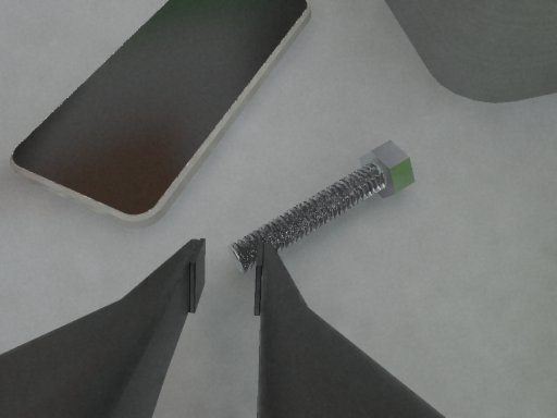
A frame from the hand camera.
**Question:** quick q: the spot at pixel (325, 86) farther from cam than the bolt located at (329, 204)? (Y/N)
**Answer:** Y

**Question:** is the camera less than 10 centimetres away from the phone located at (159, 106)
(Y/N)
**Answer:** N

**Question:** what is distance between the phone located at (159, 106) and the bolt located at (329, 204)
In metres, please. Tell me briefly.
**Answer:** The phone located at (159, 106) and the bolt located at (329, 204) are 0.094 metres apart.

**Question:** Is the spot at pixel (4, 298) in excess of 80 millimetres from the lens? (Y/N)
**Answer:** Y

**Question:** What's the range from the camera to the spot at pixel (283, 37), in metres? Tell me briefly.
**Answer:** The spot at pixel (283, 37) has a depth from the camera of 0.237 metres.

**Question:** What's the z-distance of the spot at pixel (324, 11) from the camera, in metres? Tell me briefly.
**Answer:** The spot at pixel (324, 11) sits 0.261 metres from the camera.

